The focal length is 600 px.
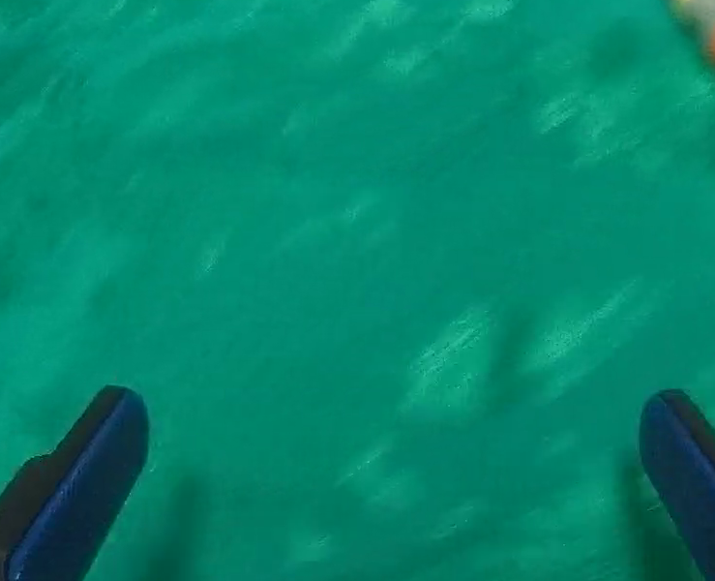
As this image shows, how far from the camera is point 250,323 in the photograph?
15.9cm

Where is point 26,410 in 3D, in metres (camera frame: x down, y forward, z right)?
(0.036, 0.150, -0.094)

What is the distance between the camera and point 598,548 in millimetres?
110

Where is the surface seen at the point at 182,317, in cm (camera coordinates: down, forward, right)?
(0.8, 16.3, -4.9)

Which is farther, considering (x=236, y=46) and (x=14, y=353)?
(x=236, y=46)

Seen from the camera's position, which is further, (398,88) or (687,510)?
(398,88)

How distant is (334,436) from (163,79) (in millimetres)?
183

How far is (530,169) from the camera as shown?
17.8cm

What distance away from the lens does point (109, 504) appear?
0.092m

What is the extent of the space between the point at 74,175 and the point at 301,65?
10.3 centimetres

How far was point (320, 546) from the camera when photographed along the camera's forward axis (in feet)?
0.396

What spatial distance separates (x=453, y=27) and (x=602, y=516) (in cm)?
20.3

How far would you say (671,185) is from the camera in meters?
0.166

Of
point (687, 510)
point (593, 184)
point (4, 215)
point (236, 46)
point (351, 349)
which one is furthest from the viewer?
point (236, 46)

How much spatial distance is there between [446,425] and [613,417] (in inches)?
1.54

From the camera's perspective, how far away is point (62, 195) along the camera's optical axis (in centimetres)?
20.5

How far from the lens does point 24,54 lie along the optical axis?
295mm

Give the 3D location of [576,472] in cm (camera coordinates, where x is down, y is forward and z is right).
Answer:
(4.1, 12.1, 4.7)

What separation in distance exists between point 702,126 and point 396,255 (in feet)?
0.397

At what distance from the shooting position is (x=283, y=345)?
0.153 meters

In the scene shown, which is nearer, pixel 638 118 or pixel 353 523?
pixel 353 523

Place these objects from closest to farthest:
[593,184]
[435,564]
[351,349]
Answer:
1. [435,564]
2. [351,349]
3. [593,184]

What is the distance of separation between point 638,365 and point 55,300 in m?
0.169
